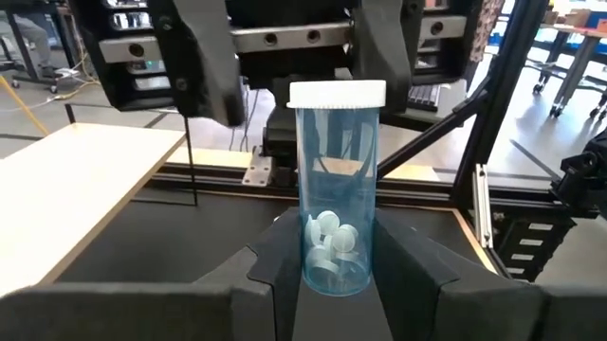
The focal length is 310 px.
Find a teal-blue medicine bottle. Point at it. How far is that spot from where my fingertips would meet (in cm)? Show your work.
Where the fingertips would meet: at (334, 227), depth ≈ 11.0 cm
Teal-blue medicine bottle: at (336, 104), depth ≈ 7.8 cm
Forward = object depth - fingertip depth = 7.8 - 11.0 = -3.2 cm
Right of the fingertips ≈ -0.3 cm
Down from the fingertips ≈ -3.6 cm
Distance = √(forward² + right² + down²) = √((-3.2)² + (-0.3)² + (-3.6)²) = 4.8 cm
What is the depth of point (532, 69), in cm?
447.0
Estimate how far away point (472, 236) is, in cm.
55.5
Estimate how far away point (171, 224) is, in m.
0.535
